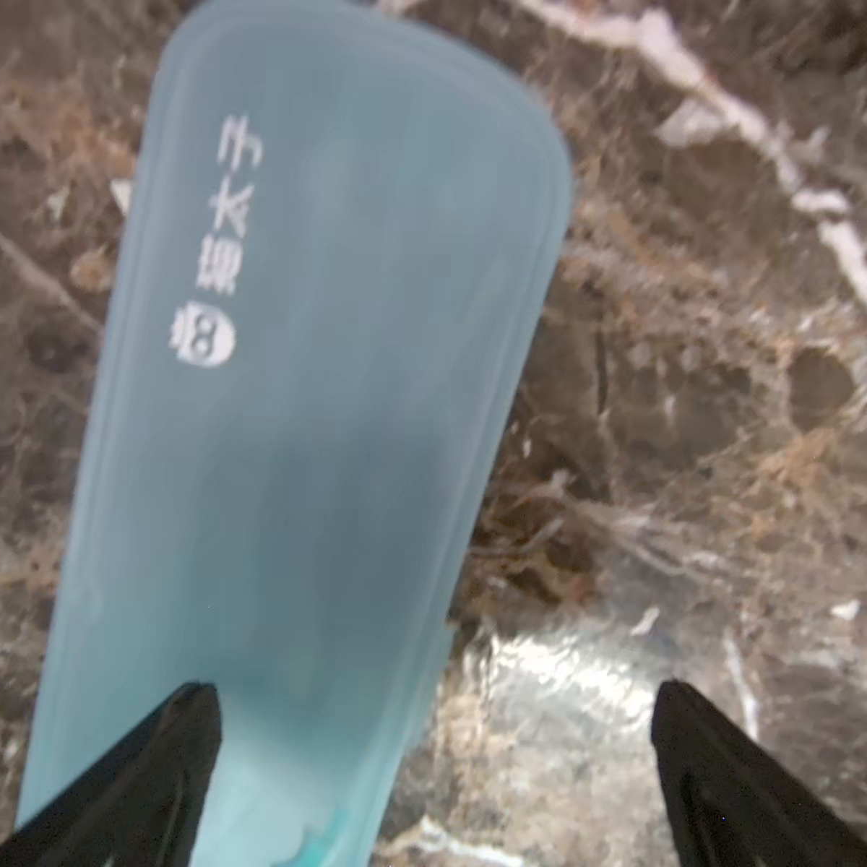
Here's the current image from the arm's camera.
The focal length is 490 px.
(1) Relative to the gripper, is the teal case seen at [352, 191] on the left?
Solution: Yes.
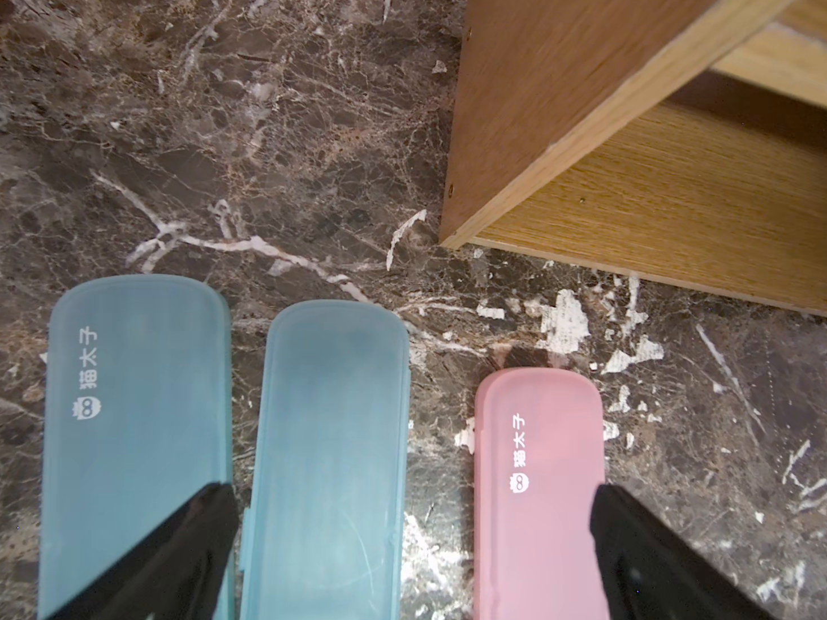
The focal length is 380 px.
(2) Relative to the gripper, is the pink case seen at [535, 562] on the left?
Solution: No.
